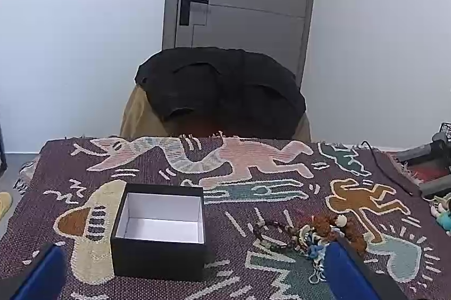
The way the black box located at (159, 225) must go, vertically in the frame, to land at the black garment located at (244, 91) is up.
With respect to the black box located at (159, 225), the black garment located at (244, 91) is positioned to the right in the frame.
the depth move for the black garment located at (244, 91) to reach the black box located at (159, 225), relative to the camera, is closer
